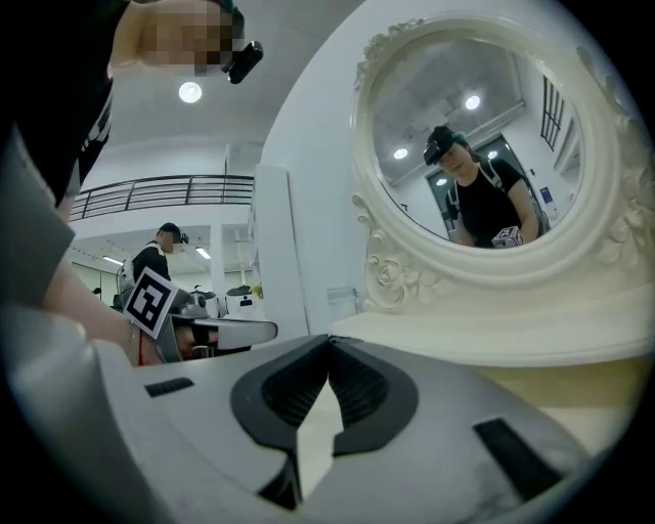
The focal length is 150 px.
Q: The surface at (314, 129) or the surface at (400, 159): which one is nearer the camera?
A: The surface at (400, 159).
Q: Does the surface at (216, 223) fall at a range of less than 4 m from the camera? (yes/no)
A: Yes.
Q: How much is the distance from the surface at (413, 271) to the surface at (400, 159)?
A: About 0.273 m.
